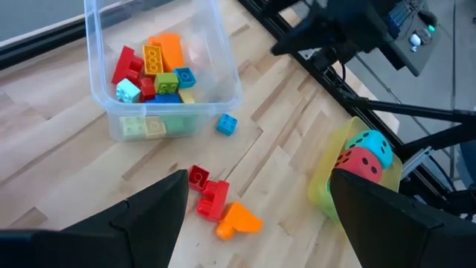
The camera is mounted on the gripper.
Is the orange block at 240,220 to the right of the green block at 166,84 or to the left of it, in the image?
right
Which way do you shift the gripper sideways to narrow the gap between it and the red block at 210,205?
left
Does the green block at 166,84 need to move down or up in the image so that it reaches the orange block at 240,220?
down
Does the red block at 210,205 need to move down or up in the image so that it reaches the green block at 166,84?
up
